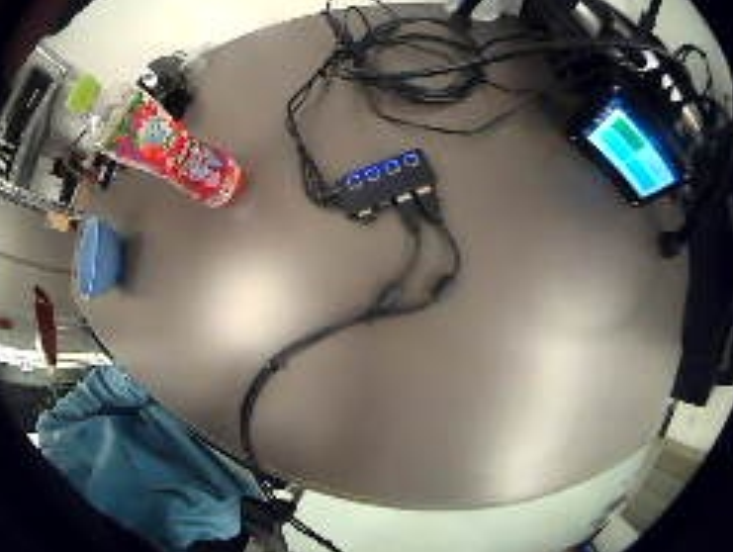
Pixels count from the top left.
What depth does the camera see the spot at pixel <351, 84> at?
approx. 0.197 metres

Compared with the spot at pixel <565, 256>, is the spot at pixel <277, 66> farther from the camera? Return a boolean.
true

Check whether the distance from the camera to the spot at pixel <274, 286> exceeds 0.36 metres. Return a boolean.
false

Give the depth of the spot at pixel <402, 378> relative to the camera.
approx. 0.179 metres

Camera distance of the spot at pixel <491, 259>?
approx. 0.167 metres

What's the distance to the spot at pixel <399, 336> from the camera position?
approx. 0.180 metres

